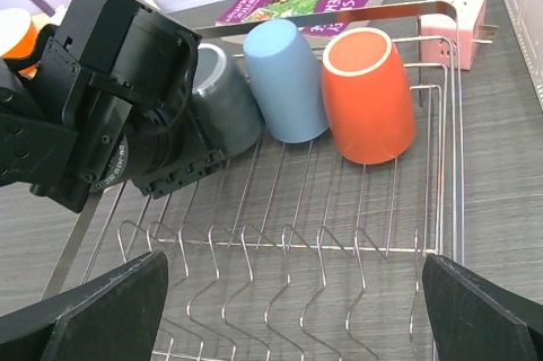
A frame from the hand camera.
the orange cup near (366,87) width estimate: 7.4 centimetres.
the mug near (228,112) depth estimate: 42.8 centimetres.
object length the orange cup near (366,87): 12.1 centimetres.
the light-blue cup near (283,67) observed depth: 39.7 centimetres.
